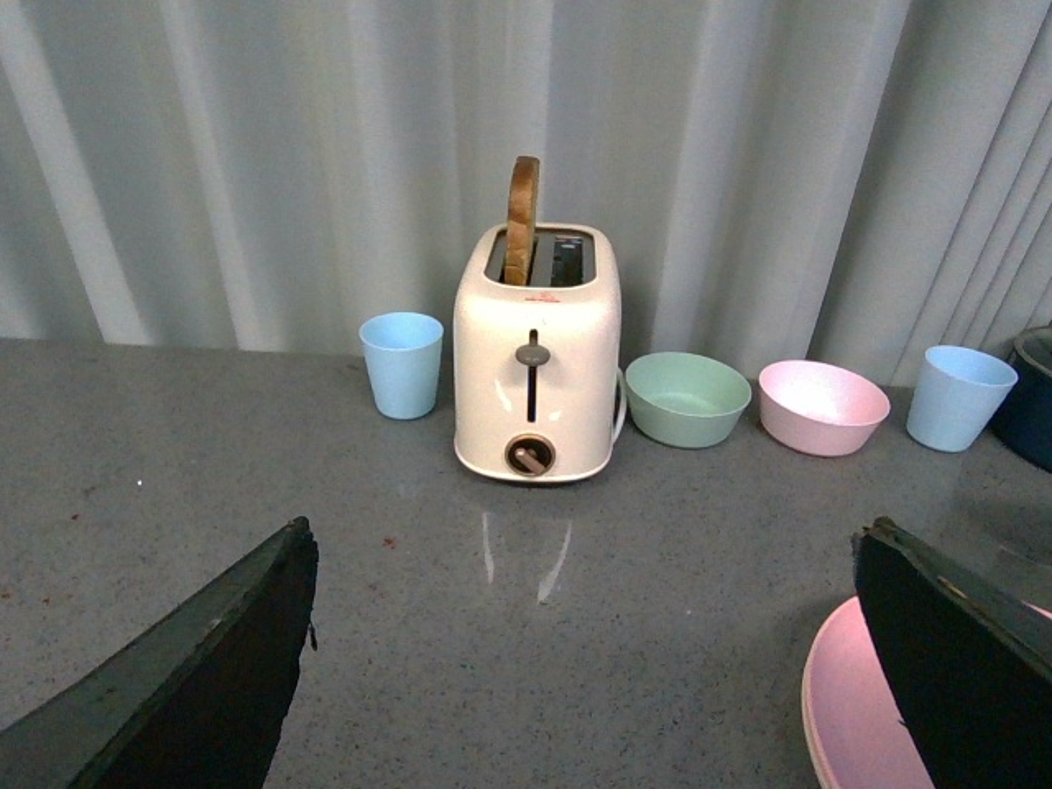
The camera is 0.347 metres above the work surface.
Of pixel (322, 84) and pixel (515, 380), pixel (322, 84) is higher.
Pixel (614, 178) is 0.204 metres above the work surface.
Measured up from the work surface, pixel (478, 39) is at 0.324 metres.
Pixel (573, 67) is 0.303 metres above the work surface.
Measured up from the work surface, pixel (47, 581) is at 0.000 metres.
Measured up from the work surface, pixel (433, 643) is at 0.000 metres.
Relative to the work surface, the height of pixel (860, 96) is 0.294 metres.
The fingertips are 0.277 metres off the work surface.
